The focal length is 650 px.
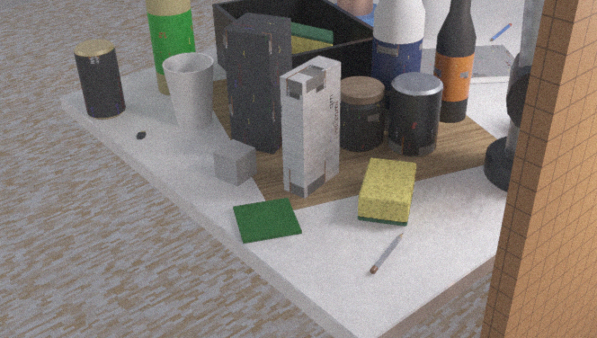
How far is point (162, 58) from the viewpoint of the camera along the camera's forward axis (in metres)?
1.148

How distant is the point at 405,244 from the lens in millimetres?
818

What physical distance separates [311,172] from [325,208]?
53 millimetres

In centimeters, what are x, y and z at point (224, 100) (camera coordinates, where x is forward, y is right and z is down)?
(116.4, -13.2, -12.2)

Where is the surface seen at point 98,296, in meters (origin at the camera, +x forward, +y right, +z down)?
(1.699, -0.523, 0.333)

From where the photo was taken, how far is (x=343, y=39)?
1209mm

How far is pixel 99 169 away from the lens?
2.219m

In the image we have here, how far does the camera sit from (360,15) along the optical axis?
1.414m

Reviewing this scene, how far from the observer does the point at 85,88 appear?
3.553 ft

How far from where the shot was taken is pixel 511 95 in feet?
2.742

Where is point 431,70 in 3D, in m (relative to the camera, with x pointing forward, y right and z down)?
(1.219, 0.246, -0.183)

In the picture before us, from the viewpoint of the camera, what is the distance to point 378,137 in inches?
39.29

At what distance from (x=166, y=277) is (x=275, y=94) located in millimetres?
944

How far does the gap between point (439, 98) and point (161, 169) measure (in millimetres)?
422

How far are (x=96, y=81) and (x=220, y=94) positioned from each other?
0.221 m

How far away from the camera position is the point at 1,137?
2.416 meters

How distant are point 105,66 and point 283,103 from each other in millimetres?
377
